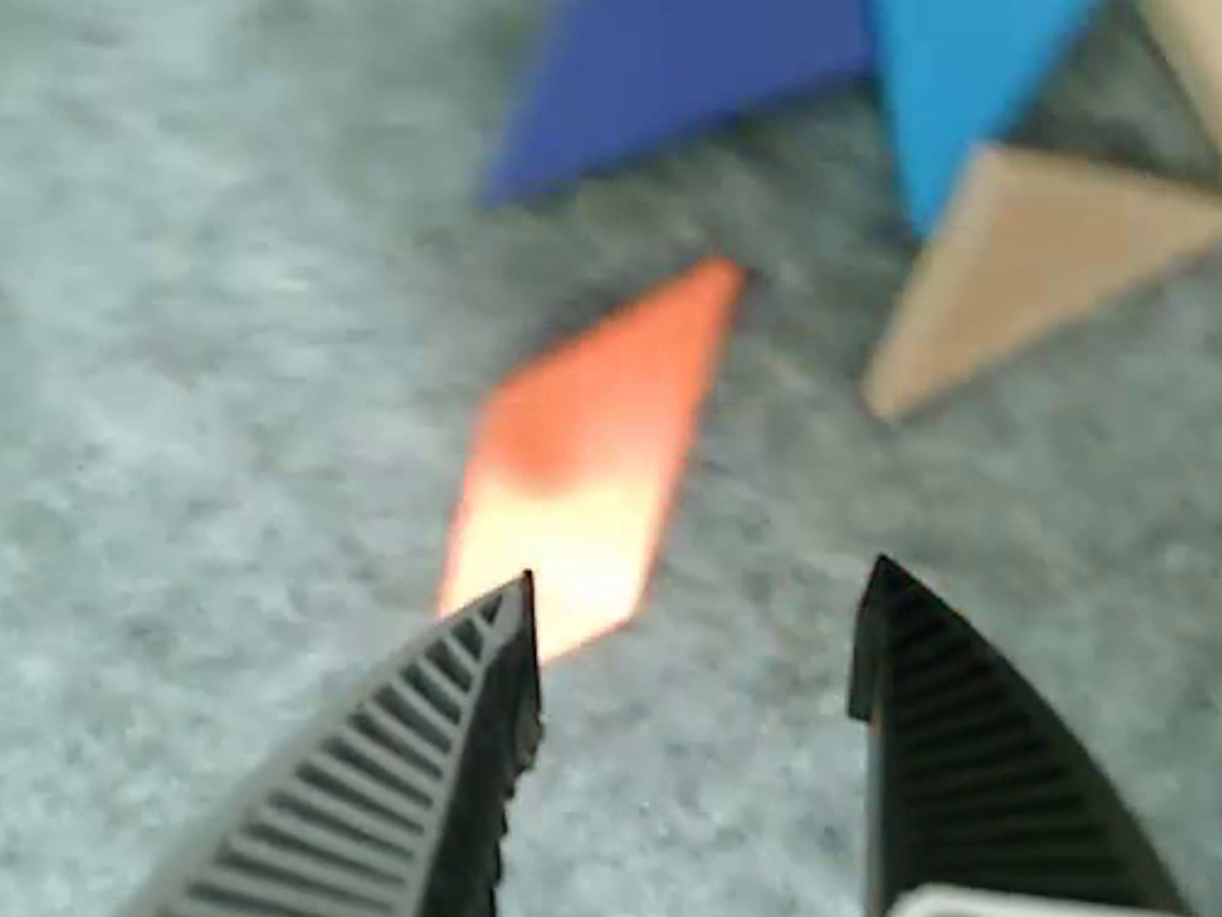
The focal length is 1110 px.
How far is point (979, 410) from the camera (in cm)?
13.6
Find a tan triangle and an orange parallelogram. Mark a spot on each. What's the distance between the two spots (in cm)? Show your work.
Tan triangle: at (1025, 269), depth ≈ 12.2 cm
Orange parallelogram: at (589, 464), depth ≈ 13.3 cm
Difference across the image ≈ 5.3 cm
Depth difference = 13.3 − 12.2 = 1.1 cm
Straight-line distance = √(difference across the image² + depth difference²) = √(5.3² + 1.1²) = 5.4 cm
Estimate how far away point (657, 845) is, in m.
0.158
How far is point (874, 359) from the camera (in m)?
0.133
